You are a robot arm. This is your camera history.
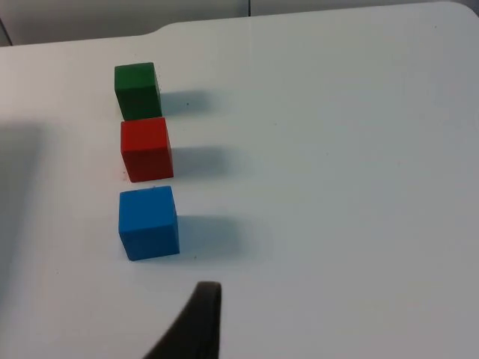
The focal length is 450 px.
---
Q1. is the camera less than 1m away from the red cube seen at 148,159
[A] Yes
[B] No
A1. [A] Yes

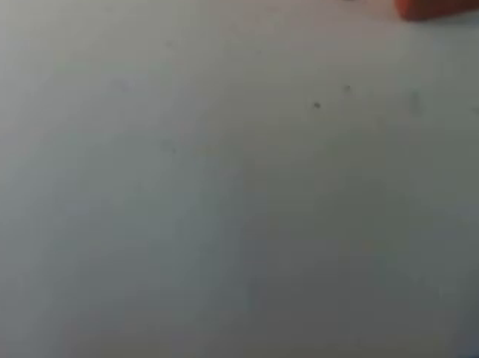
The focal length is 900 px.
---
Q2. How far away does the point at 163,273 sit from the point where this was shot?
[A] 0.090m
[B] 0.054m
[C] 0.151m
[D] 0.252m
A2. [C] 0.151m

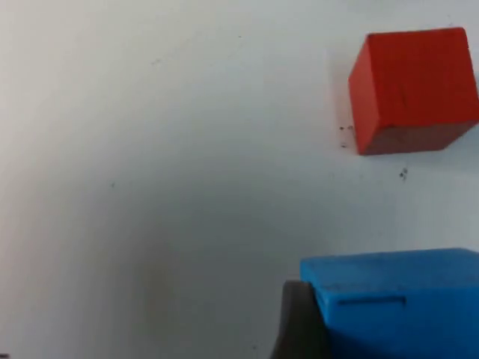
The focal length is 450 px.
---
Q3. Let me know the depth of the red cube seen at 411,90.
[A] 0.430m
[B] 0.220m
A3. [B] 0.220m

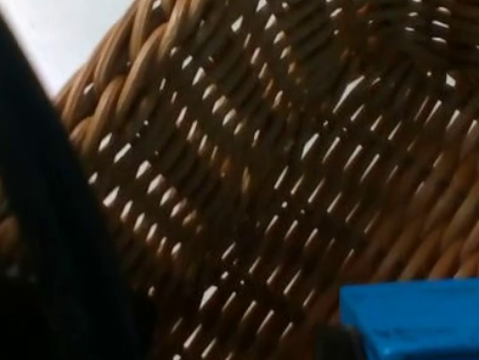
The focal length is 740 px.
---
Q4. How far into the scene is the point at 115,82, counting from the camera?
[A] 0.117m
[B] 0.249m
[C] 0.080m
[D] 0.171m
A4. [D] 0.171m

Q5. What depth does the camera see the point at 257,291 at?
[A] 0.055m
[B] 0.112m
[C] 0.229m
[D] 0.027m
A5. [C] 0.229m

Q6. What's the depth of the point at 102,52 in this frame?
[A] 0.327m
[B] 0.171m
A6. [B] 0.171m

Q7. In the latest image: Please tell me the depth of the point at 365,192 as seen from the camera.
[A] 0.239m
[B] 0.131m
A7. [A] 0.239m

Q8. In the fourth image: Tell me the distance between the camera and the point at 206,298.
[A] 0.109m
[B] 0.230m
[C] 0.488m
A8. [B] 0.230m

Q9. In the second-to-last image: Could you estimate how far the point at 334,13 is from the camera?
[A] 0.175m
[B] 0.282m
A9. [B] 0.282m

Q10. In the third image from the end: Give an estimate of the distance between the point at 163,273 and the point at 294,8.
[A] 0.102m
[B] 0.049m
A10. [B] 0.049m

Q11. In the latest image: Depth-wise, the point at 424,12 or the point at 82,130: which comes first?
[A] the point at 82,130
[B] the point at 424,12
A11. [A] the point at 82,130

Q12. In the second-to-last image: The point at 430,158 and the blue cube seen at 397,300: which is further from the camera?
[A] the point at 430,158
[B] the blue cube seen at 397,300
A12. [A] the point at 430,158

